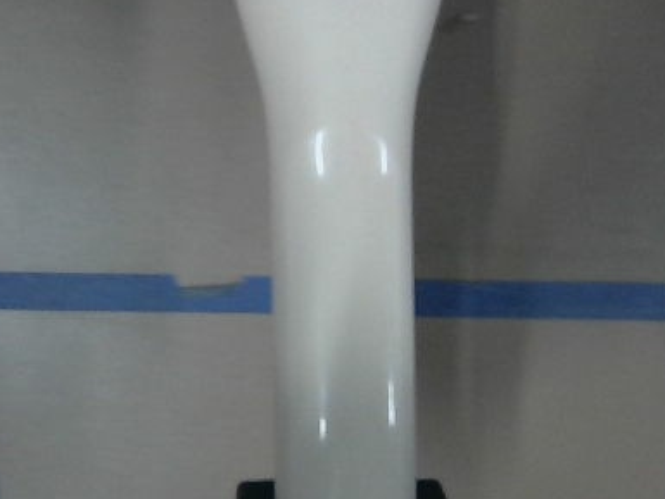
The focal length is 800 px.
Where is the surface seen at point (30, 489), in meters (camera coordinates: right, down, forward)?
(-0.080, 0.064, 0.208)

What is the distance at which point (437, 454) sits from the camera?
0.211 meters

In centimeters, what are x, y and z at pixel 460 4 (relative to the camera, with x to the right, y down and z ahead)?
(2.7, -5.3, 17.2)

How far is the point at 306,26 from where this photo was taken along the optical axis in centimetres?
12.4

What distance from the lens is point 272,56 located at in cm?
12.8

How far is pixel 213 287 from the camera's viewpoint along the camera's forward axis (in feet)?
0.628

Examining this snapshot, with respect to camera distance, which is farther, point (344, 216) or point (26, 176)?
point (26, 176)

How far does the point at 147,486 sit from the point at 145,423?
1.9 cm

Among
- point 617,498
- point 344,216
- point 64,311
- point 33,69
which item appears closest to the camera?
point 344,216

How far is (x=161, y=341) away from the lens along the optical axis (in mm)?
195

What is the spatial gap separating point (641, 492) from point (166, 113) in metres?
0.158

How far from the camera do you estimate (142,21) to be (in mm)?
169

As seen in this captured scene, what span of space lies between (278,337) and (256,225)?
0.056 m

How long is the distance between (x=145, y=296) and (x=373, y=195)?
0.084 meters

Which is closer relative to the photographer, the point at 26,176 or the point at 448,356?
the point at 26,176

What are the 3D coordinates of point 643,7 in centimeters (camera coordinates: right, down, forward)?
(6.7, -5.2, 17.5)

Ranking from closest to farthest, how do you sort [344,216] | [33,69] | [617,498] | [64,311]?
[344,216]
[33,69]
[64,311]
[617,498]

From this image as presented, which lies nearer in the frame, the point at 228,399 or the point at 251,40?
the point at 251,40

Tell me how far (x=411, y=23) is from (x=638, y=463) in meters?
0.144

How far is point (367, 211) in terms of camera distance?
0.128 m

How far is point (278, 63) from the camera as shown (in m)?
0.127

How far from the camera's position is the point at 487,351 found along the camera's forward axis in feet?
0.661
